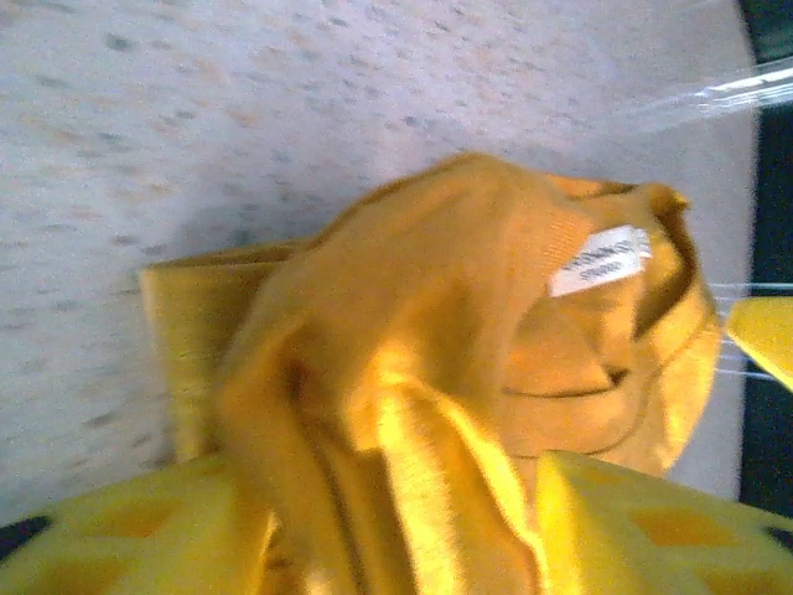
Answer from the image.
Operator: From the camera's view, does the white sewn label at (610, 257) add to the count of things on the gripper's left side?
Robot: no
Operator: Seen from the camera, to align the gripper with the white sewn label at (610, 257), should I move the white sewn label at (610, 257) right or left?
Robot: left
